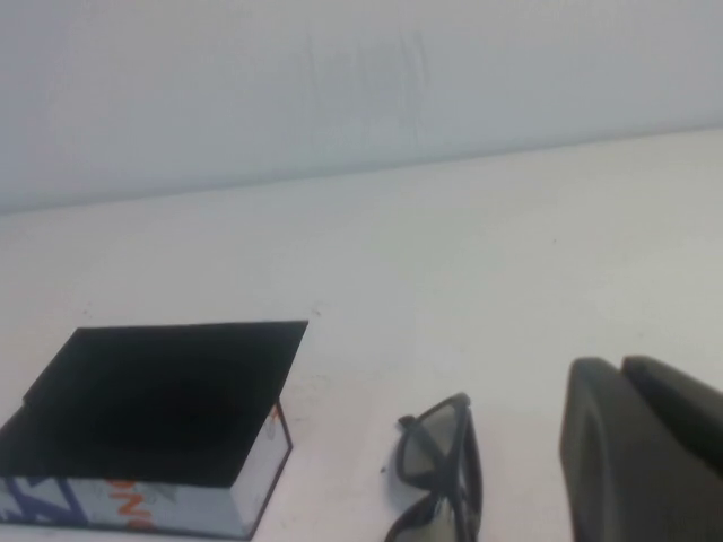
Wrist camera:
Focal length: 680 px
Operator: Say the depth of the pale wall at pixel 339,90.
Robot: Roughly 28.7in
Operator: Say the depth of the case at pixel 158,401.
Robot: Roughly 15.2in
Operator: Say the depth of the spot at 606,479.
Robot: Roughly 3.3in
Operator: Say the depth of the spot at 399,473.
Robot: Roughly 13.8in
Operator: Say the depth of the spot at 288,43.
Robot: Roughly 27.8in
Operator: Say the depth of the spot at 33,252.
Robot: Roughly 28.6in
